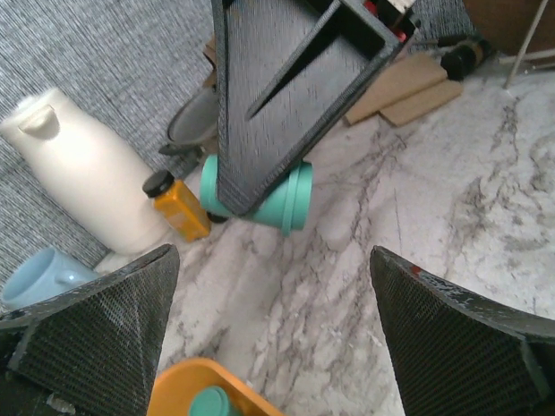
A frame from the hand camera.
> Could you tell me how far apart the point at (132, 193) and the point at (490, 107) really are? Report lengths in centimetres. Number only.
49.5
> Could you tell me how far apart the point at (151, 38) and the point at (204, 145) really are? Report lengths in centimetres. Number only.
26.9
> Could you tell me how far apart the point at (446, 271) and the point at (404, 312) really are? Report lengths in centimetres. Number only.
23.0
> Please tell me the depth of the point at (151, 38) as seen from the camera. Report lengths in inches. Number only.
25.9
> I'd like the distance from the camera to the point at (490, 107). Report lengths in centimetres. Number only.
42.9
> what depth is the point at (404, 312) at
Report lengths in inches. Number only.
4.2
